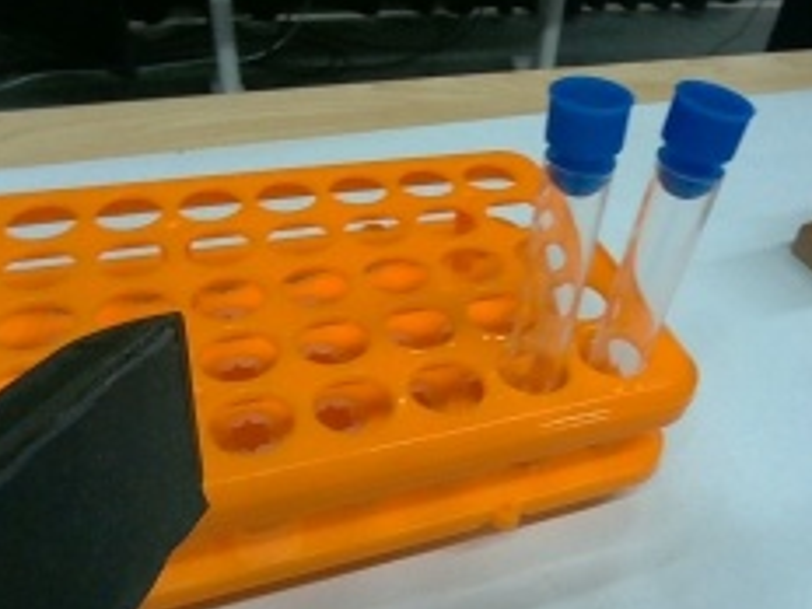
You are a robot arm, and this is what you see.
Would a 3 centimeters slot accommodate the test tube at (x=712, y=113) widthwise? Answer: yes
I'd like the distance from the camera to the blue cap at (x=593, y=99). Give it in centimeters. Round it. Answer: Looks like 14 centimeters.
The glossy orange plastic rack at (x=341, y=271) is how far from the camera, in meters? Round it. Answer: 0.21 meters or so.
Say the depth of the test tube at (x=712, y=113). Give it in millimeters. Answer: Depth: 145 millimeters.
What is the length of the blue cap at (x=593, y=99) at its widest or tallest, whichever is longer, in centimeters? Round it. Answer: Best guess, 2 centimeters.
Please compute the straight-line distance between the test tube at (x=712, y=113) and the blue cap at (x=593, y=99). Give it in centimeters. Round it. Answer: 2 centimeters
